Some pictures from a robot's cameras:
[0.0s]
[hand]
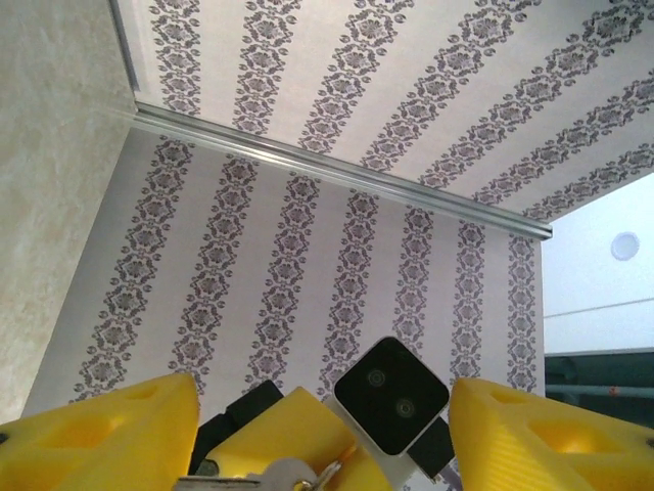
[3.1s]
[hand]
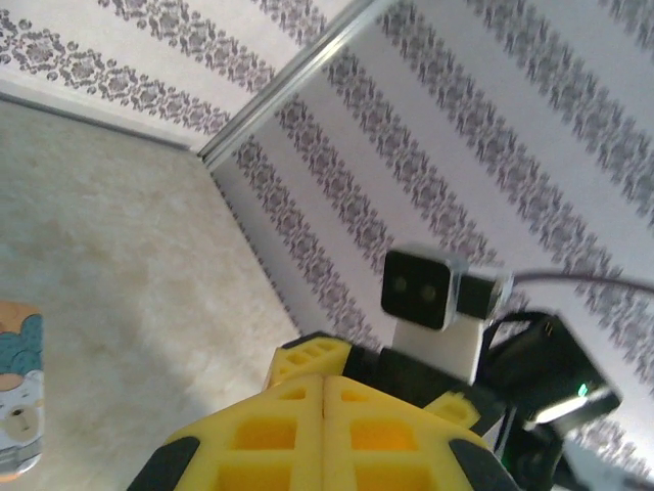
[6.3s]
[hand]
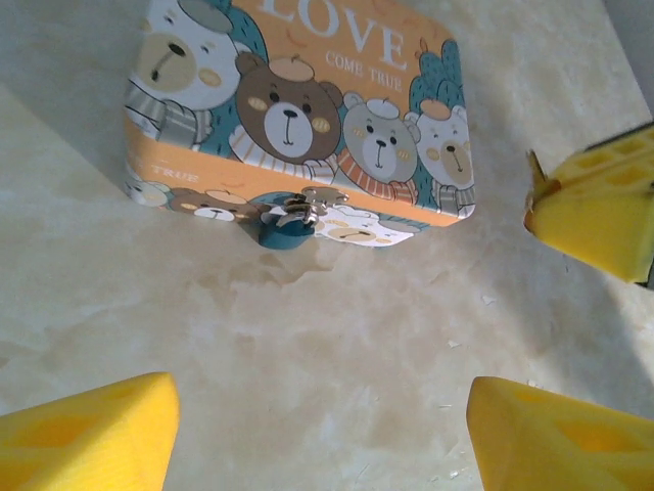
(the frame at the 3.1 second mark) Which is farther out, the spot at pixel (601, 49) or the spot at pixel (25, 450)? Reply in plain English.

Checking the spot at pixel (601, 49) against the spot at pixel (25, 450), the farther from the camera turns out to be the spot at pixel (601, 49).

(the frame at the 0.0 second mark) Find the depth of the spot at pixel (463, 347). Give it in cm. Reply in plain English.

The spot at pixel (463, 347) has a depth from the camera of 85 cm.

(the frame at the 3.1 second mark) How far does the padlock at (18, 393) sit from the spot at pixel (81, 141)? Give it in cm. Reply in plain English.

Measured in 3D, the distance from the spot at pixel (81, 141) to the padlock at (18, 393) is 43 cm.

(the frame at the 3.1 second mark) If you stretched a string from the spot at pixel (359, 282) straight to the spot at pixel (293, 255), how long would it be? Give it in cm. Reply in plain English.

As the crow flies, the spot at pixel (359, 282) to the spot at pixel (293, 255) is 15 cm.

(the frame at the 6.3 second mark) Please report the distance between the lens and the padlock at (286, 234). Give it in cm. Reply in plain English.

The z-distance from the camera to the padlock at (286, 234) is 22 cm.

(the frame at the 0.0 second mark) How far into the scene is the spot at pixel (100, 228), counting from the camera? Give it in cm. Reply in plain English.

The camera's distance to the spot at pixel (100, 228) comes out to 72 cm.

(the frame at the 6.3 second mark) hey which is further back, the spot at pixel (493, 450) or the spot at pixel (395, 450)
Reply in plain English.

Of the spot at pixel (493, 450) and the spot at pixel (395, 450), the more remote from the camera is the spot at pixel (395, 450).

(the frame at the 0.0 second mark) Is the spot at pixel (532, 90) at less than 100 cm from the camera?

Yes.

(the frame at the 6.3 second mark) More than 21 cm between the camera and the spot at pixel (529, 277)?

Yes.

